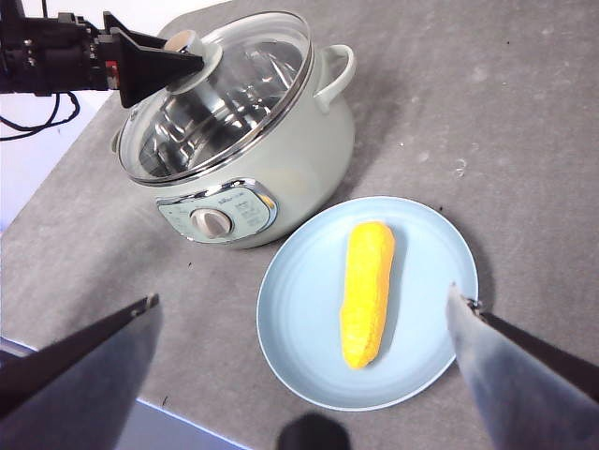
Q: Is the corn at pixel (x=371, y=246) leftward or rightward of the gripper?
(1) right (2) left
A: 1
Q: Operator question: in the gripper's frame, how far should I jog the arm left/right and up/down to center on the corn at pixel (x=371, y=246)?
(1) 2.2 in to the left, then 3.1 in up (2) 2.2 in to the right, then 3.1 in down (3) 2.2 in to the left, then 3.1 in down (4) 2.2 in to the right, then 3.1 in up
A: 2
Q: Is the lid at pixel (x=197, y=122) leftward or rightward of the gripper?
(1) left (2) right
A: 1
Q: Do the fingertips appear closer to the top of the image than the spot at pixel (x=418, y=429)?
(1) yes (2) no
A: 1
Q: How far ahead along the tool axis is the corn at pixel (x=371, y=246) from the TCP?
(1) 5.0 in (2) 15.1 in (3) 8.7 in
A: 3
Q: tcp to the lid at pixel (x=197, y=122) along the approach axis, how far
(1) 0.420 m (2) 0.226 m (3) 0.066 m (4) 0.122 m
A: 1
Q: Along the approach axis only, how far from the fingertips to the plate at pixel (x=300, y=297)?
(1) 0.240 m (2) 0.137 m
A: 1
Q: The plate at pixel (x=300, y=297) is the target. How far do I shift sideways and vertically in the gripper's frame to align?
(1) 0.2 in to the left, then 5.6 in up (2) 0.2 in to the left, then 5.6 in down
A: 2
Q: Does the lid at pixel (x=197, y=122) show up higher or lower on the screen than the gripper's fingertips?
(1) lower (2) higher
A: 2
